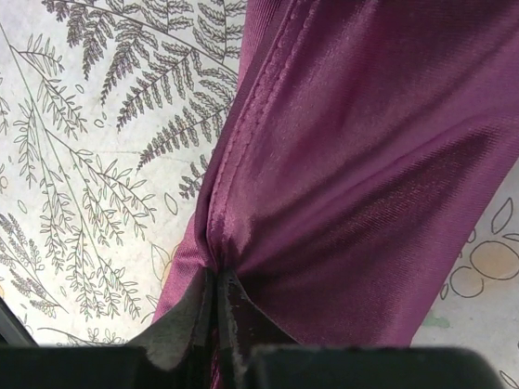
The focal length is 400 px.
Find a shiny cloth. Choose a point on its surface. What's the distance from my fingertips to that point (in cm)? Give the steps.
Where the fingertips would meet: pixel (216, 277), depth ≈ 14.9 cm
Shiny cloth: pixel (398, 93), depth ≈ 11.0 cm
Ahead = object depth - fingertip depth = 11.0 - 14.9 = -3.9 cm
Right of the fingertips ≈ 5.1 cm
Down from the fingertips ≈ -5.5 cm
Total distance = sqrt(ahead^2 + right^2 + down^2) = sqrt((-3.9)^2 + 5.1^2 + (-5.5)^2) = 8.5 cm
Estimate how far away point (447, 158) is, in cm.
11.0
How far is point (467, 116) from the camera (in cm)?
10.6
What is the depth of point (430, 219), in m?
0.115
